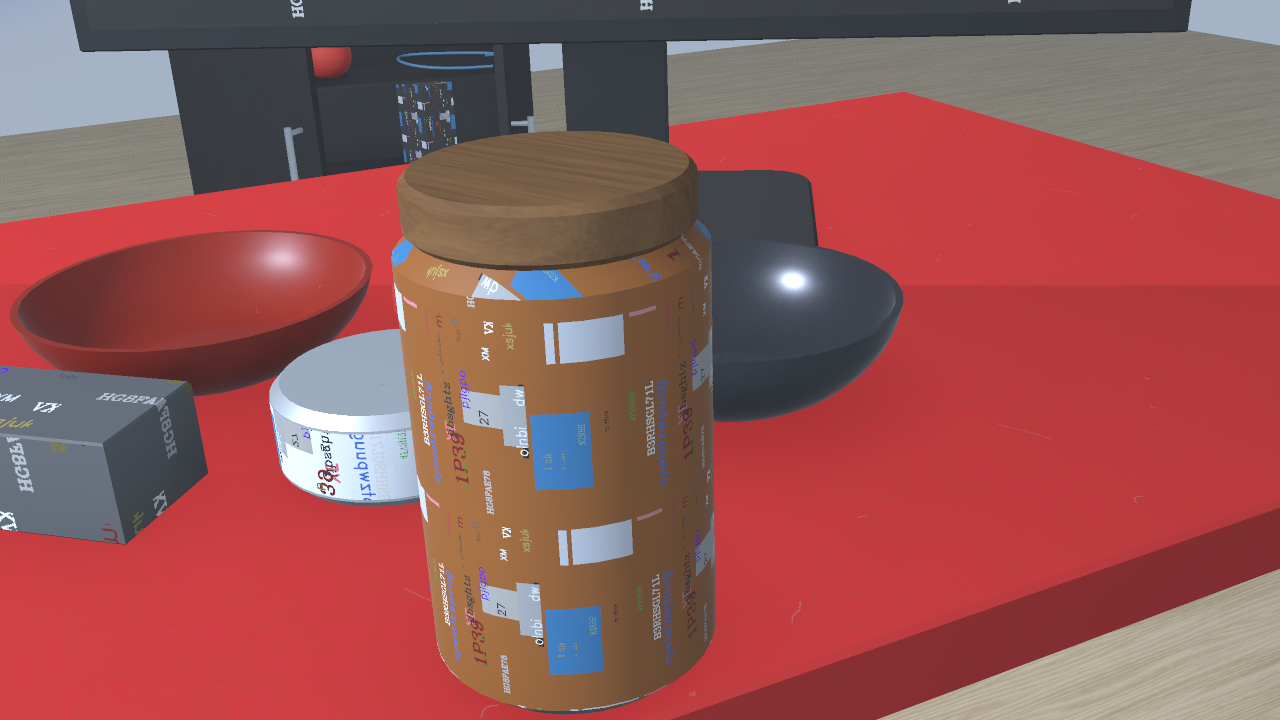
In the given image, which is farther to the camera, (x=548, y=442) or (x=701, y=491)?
(x=701, y=491)

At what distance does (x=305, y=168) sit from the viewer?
6.396 feet

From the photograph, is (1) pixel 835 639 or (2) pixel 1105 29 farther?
(2) pixel 1105 29

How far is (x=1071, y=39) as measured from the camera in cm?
542.9

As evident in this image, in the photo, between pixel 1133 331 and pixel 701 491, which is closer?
pixel 701 491

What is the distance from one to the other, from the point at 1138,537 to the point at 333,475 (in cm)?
26.5

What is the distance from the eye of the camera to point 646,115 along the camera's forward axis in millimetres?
693

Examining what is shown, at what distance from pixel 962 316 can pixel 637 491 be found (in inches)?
12.35

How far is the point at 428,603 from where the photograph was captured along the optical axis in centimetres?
38.1

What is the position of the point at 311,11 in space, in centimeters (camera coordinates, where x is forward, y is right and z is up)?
(67.6, -17.6, 18.7)

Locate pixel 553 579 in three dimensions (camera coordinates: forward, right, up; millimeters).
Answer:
(308, -21, -54)

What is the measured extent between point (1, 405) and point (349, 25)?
0.32 meters

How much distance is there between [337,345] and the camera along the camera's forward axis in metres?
0.48

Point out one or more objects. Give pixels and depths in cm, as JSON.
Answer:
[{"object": "jar", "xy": [561, 412], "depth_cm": 29.0}]

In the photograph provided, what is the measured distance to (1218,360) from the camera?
20.58 inches

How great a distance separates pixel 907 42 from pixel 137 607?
5475mm

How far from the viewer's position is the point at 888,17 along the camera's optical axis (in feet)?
2.13

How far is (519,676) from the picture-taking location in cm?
32.2
